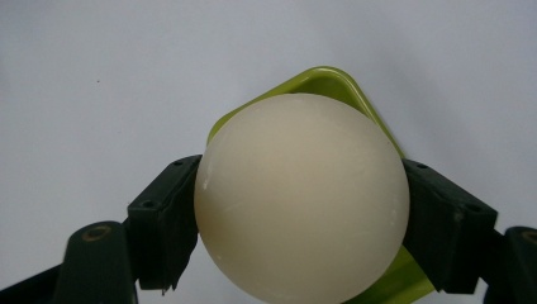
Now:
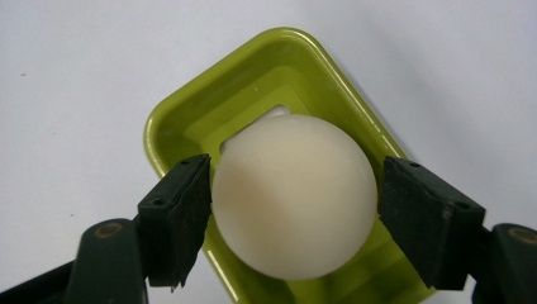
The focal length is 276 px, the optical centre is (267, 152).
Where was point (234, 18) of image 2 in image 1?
[280, 50]
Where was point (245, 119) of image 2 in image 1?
hidden
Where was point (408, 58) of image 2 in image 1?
[424, 97]
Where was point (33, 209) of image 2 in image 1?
[96, 194]
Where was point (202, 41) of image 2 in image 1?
[251, 67]
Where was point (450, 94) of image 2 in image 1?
[457, 130]
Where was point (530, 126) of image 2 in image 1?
[523, 163]
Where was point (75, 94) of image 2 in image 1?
[140, 101]
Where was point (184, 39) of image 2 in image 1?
[236, 64]
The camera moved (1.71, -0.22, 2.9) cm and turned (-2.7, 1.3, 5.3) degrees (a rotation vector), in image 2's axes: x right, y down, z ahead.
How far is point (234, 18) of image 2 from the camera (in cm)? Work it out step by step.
Match in image 1: (280, 50)
Lens distortion: small
Without the rotation = (280, 50) rotated by (2.7, -1.3, -5.3) degrees = (264, 35)
Disparity in x = 264 - 234 = 30 px
Pixels from centre = 264 - 267 = -3 px
Depth = (focal length × move right - pixels from centre × move ahead) / disparity = (276 × 1.71 - (-3) × 2.9) / 30 = (471.96 - (-8.7)) / 30 = 480.66 / 30 = 16.0 cm
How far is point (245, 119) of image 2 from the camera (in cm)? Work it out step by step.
Match in image 1: hidden, so can't triangulate
Depth by eye ≈ 14.4 cm
